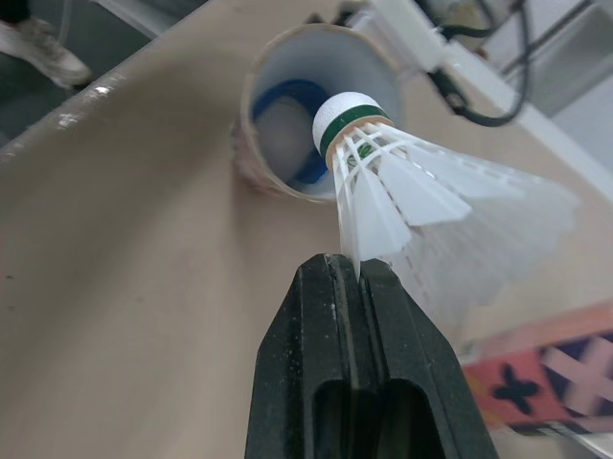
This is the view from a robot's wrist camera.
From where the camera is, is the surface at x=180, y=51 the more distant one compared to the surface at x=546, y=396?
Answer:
Yes.
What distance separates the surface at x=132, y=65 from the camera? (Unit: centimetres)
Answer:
27.7
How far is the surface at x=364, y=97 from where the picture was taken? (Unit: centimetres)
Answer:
12.3
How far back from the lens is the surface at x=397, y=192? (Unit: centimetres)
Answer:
9.7
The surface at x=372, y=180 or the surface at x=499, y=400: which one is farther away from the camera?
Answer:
surface at x=499, y=400
